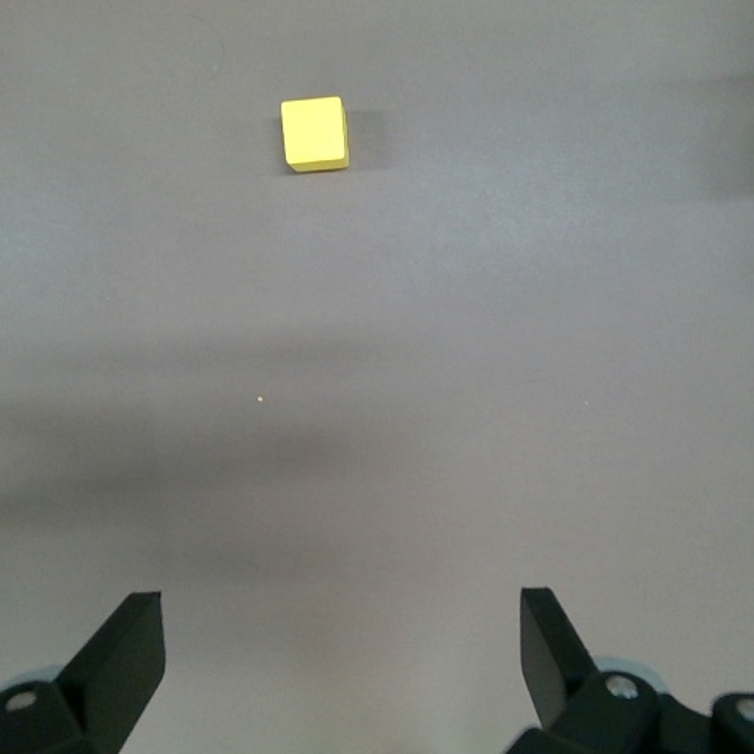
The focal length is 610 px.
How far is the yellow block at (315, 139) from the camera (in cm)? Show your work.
Real span ≈ 5.5 cm
Endpoints: (311, 100), (319, 170)
Span in pixels = √((319 - 311)² + (170 - 100)²) = 70 px
Depth = focal length × real span / span in pixels = 610 × 5.5 / 70 = 47.9 cm
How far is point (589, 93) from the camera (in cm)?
53.1
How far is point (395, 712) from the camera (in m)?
0.644
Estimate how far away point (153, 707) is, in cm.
65.4
